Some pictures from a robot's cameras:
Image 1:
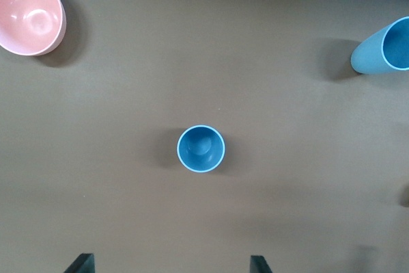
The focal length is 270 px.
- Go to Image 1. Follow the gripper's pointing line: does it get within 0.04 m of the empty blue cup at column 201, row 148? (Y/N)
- N
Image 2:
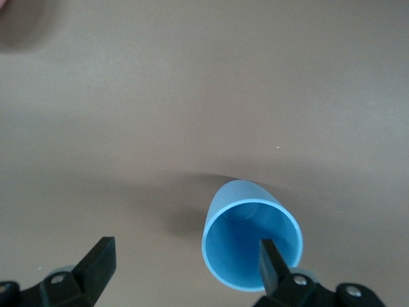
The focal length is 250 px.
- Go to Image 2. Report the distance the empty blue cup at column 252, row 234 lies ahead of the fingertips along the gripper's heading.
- 0.105 m
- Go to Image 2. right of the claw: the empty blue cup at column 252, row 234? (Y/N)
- Y
